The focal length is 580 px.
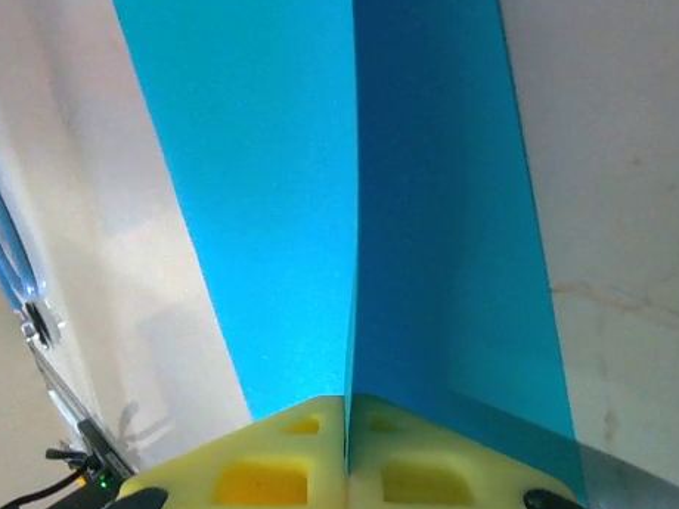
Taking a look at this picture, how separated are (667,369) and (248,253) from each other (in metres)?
0.086

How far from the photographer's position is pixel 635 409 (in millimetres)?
72

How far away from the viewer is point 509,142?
6.8 centimetres

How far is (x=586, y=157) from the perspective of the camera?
0.207 feet

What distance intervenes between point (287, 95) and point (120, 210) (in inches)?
5.14

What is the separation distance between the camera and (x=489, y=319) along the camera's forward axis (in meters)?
0.080

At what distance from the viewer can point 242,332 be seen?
0.148m

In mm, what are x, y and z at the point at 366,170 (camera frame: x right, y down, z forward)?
(4, -12, 83)

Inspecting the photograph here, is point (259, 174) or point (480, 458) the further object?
point (259, 174)

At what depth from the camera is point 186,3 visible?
10.8cm

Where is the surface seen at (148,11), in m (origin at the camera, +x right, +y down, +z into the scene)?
(-0.042, -0.053, 0.123)

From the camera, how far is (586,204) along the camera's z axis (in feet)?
0.215

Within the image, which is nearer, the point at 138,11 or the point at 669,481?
the point at 669,481

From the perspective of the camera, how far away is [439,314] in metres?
0.085

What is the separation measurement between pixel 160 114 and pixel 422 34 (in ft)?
0.292

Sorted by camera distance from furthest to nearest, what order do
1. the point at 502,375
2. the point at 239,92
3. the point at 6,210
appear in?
the point at 6,210, the point at 239,92, the point at 502,375

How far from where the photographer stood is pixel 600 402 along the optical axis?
2.97 inches

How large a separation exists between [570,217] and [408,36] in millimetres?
30

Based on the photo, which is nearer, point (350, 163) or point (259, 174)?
point (350, 163)

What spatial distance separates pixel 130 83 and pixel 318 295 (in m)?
0.084

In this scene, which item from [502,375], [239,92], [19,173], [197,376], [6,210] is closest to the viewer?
[502,375]

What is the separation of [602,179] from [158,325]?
19.2 cm

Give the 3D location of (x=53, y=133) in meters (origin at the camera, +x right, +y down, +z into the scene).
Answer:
(-0.118, -0.050, 0.235)
